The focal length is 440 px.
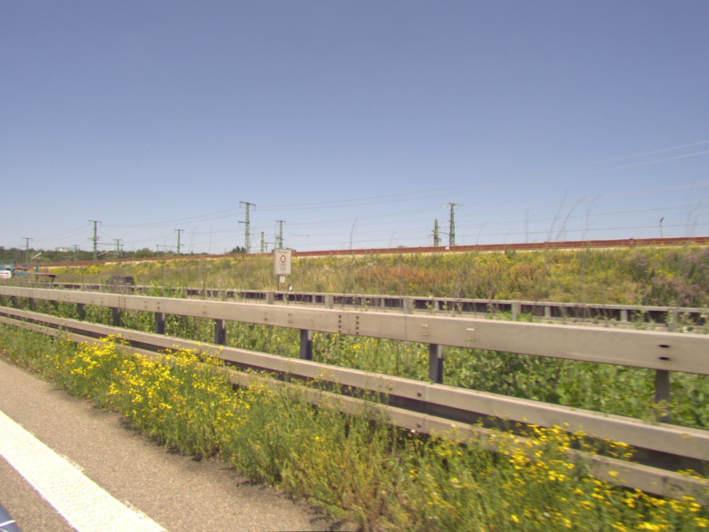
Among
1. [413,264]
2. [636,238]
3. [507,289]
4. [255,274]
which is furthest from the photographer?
[255,274]

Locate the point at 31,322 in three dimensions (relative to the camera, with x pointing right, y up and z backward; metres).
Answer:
(-5.57, -0.96, -7.24)

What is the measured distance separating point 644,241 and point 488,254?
371 inches

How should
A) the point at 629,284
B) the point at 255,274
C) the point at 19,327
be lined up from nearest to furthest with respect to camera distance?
the point at 19,327 < the point at 629,284 < the point at 255,274

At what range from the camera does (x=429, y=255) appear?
124ft

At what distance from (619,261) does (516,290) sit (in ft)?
17.0

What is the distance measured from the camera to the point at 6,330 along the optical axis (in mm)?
8426

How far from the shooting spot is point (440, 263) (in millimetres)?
34557

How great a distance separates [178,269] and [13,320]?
49.6 m

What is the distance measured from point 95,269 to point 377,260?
59111 mm

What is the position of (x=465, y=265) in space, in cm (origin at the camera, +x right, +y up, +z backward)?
(809, 2, -3306)

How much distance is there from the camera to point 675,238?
92.6 feet

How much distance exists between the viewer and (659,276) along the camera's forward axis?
22.6 metres

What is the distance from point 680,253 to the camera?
23.4m

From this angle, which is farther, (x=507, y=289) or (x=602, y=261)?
(x=602, y=261)

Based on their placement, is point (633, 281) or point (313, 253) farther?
point (313, 253)

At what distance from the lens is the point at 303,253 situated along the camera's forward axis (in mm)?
46866

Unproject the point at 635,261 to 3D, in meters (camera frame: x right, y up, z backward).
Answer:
(14.38, 0.24, -23.90)

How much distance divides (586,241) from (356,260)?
17.5 meters

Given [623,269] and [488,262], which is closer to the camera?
[623,269]

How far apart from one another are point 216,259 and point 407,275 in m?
33.2

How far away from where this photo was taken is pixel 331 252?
44.5 meters

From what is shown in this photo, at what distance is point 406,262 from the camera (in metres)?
36.4
